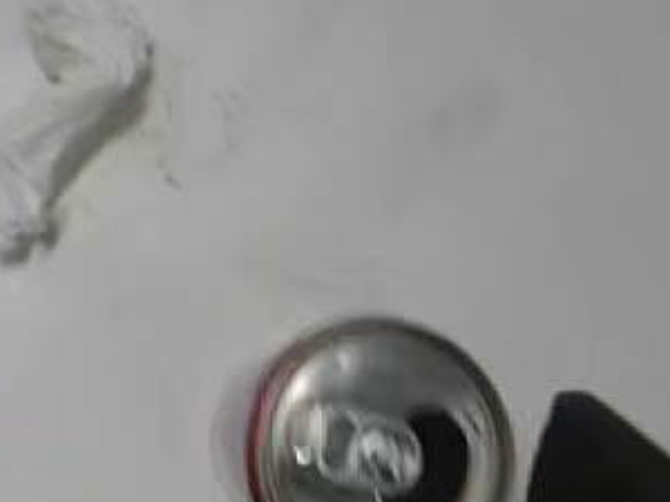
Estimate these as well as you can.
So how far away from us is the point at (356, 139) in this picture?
approx. 378 mm
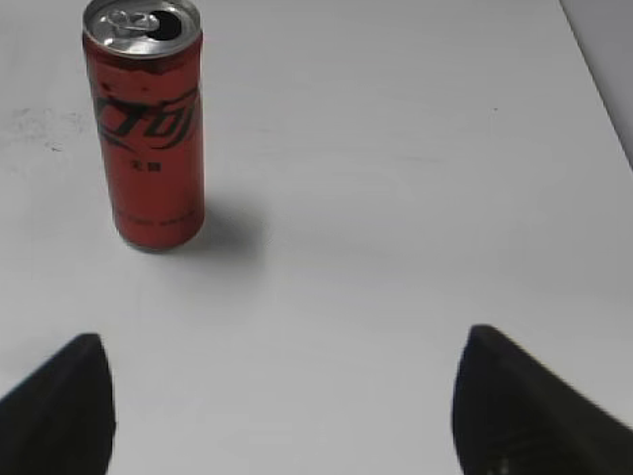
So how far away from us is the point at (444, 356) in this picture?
approx. 365 mm
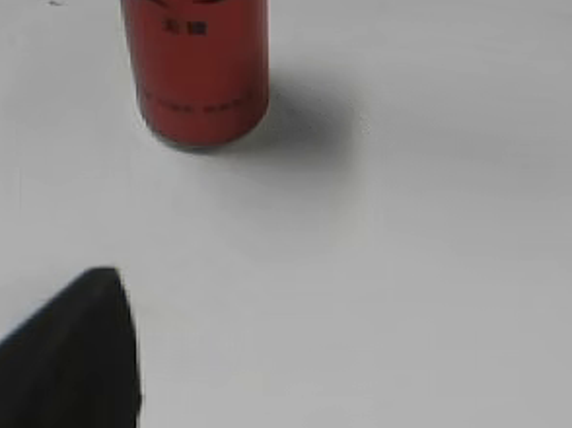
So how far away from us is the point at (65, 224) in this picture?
approx. 377 mm
